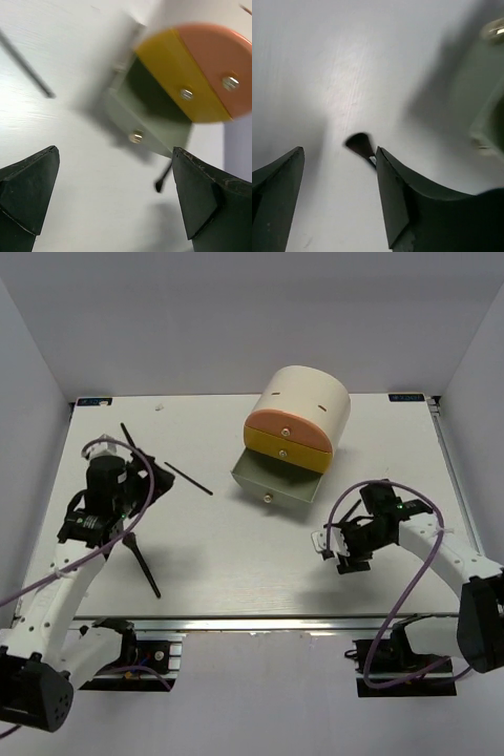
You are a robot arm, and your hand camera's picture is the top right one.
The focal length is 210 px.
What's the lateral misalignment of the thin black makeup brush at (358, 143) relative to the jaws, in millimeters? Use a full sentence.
The off-center distance of the thin black makeup brush at (358, 143) from the gripper centerline is 19 millimeters to the right.

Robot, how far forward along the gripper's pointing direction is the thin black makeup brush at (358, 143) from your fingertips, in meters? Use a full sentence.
The axial distance from the jaws to the thin black makeup brush at (358, 143) is 0.066 meters.

